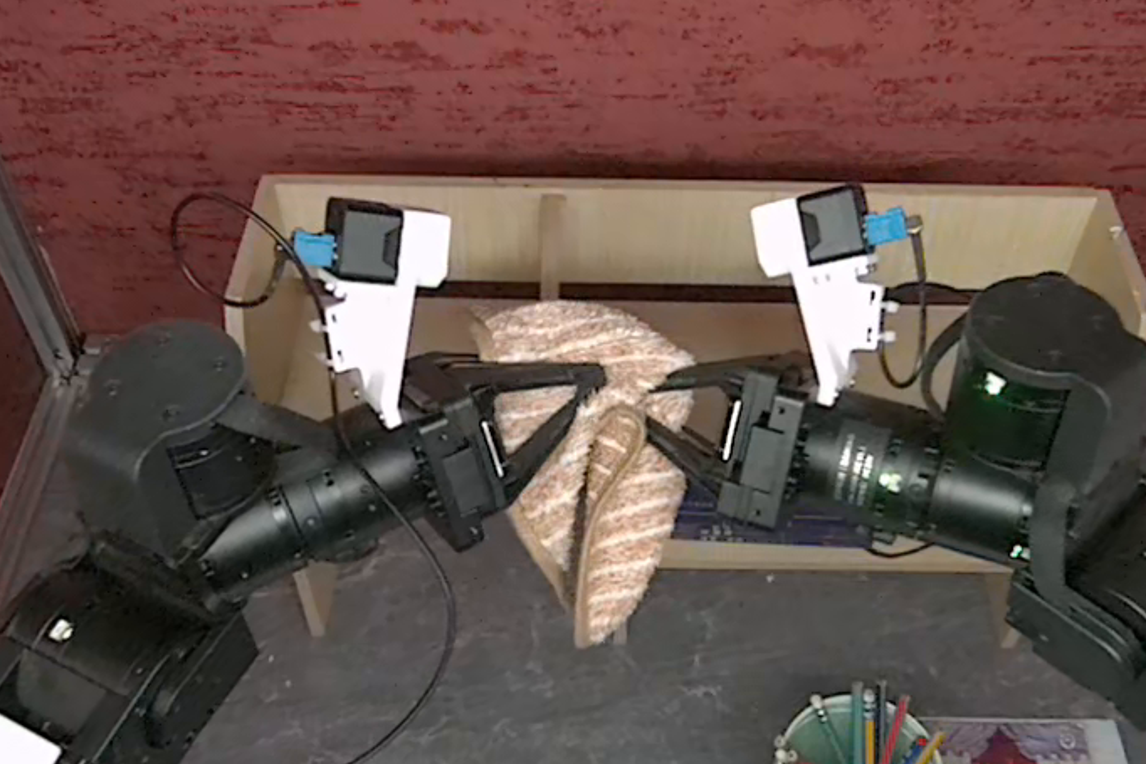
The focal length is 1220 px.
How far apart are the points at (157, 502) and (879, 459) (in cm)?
28.9
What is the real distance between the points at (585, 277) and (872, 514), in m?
0.408
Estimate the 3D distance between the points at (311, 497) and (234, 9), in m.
0.637
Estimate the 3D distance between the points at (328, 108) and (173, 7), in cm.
14.4
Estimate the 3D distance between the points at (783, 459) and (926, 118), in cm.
66.8
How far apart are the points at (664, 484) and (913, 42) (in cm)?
60.8
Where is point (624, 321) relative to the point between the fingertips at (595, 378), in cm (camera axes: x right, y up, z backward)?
1.3, 2.6, 0.7
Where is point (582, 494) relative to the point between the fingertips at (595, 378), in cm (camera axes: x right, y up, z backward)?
-0.6, -5.4, 1.2
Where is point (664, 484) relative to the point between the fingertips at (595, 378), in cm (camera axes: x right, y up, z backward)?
3.2, -5.0, 0.3
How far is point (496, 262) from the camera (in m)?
0.870
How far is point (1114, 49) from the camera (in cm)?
101.2
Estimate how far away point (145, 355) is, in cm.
45.2
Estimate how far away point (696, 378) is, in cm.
55.1
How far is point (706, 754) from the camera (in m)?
0.958
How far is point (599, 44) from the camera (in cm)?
100.3
